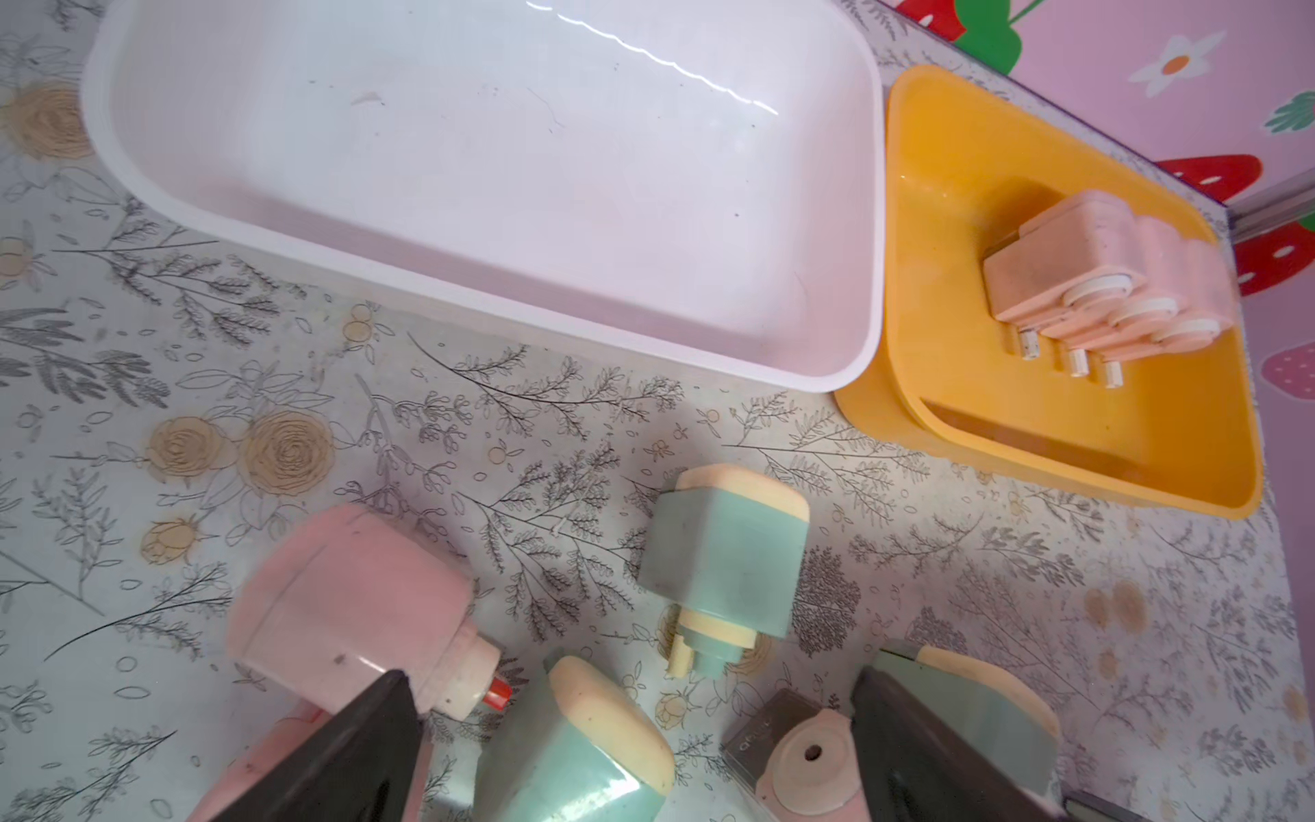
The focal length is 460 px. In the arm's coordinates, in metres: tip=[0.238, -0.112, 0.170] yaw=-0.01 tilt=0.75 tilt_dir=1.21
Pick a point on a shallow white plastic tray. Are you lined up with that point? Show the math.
Shallow white plastic tray: pixel (596, 169)
Where the gripper would land if lowered vertically: (548, 596)
Error right in the picture ~ 0.020 m
Error up in the picture ~ 0.246 m
Picture right, in the arm's axes = (cos(yaw), sin(yaw)) = (cos(-0.01), sin(-0.01)) = (1.000, -0.010)
Picture up, in the arm's axes = (-sin(yaw), cos(yaw)) = (0.010, 1.000)
Move = error right * picture right + error up * picture up = 0.020 * (1.000, -0.010) + 0.246 * (0.010, 1.000) = (0.022, 0.246) m
New position = tip + move = (0.238, -0.112) + (0.022, 0.246) = (0.260, 0.134) m
Length of the move = sqrt(0.022**2 + 0.246**2) = 0.247 m
Lined up (within 0.02 m)? 0.247 >= 0.02, so no
